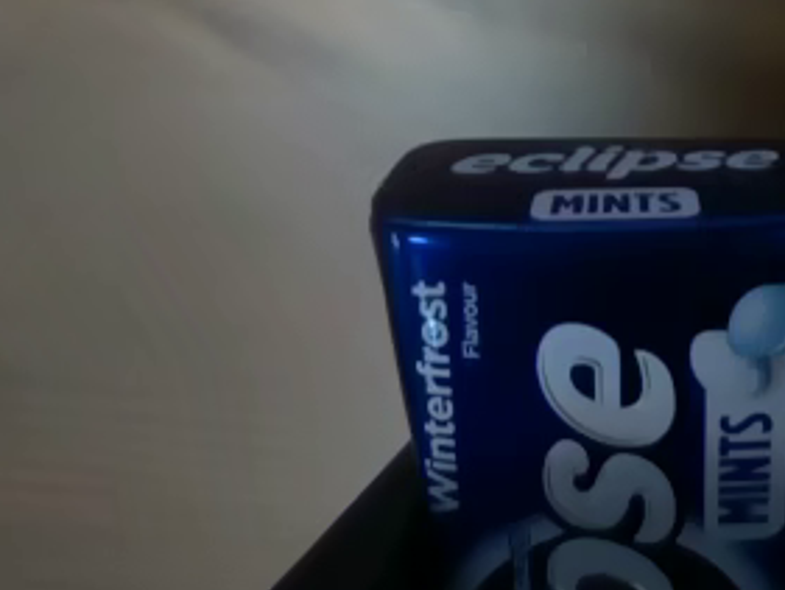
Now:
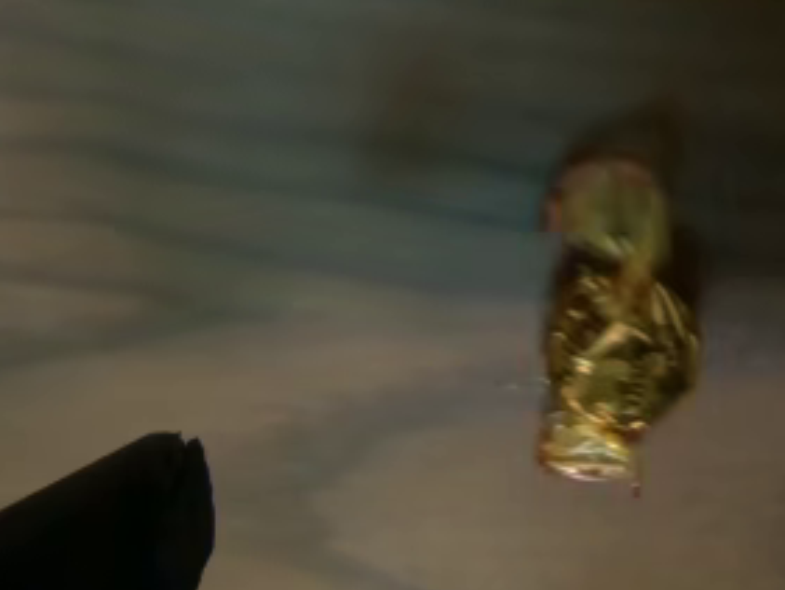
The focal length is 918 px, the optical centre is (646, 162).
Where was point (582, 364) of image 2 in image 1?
out of view
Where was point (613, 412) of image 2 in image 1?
out of view
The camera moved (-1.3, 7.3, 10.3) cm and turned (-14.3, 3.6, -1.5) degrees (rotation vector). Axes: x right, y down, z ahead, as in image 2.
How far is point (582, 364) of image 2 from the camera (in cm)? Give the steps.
In image 1: out of view, so can't triangulate
Depth by eye ≈ 13.0 cm
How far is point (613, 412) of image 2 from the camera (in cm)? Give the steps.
In image 1: out of view, so can't triangulate
Depth by eye ≈ 13.1 cm
